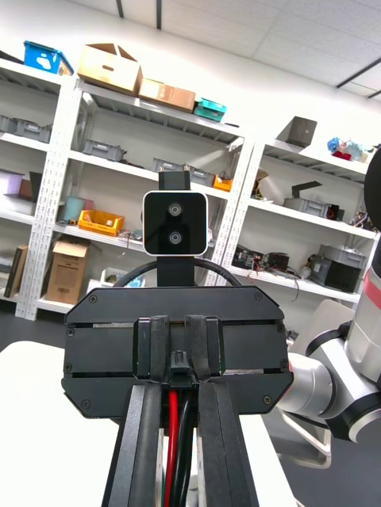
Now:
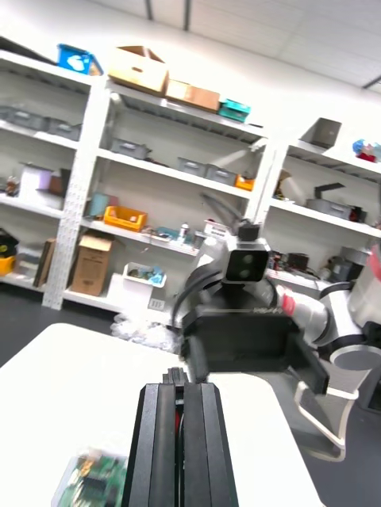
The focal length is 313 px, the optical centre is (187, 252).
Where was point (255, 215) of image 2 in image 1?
[233, 215]
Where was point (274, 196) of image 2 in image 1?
[252, 196]
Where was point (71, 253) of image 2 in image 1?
[44, 260]
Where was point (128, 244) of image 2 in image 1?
[104, 249]
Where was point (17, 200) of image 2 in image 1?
out of view
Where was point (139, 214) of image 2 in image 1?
[115, 217]
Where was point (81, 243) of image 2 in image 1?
[55, 249]
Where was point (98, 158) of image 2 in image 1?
[69, 160]
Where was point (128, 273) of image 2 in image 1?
[106, 279]
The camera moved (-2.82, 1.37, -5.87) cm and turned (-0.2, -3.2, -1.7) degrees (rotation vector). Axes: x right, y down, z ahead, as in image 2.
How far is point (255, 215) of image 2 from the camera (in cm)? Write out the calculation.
In image 1: (233, 215)
Lens distortion: small
Without the rotation = (233, 215) rotated by (0.2, 3.2, 1.7) degrees = (252, 215)
Shift in x = 252 - 255 = -3 px, too small to triangulate
Depth by eye: about 244.5 cm
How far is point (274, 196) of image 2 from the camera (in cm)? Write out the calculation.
In image 1: (252, 196)
Lens distortion: small
Without the rotation = (252, 196) rotated by (0.2, 3.2, 1.7) degrees = (272, 196)
Shift in x = 272 - 274 = -2 px, too small to triangulate
Depth by eye: about 254.5 cm
